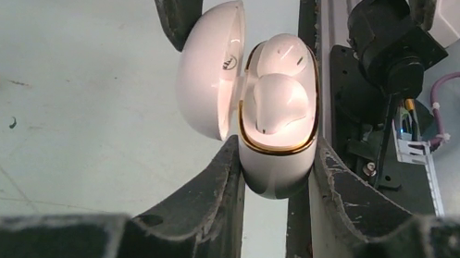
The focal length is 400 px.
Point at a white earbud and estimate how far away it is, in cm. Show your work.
Position in the image: (279, 92)
Endpoints: (255, 105), (307, 101)
Apparent span = sqrt((307 - 255)^2 + (105 - 101)^2) = 52 px
Real span: about 1.4 cm
Depth = focal length * real span / apparent span = 400 * 1.4 / 52 = 10.8 cm
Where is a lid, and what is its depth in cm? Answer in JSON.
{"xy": [211, 56], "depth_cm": 10.3}
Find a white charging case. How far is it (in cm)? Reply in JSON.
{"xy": [217, 79], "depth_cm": 9.9}
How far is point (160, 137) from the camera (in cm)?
37.5
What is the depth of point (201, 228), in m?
0.07
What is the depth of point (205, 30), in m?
0.11
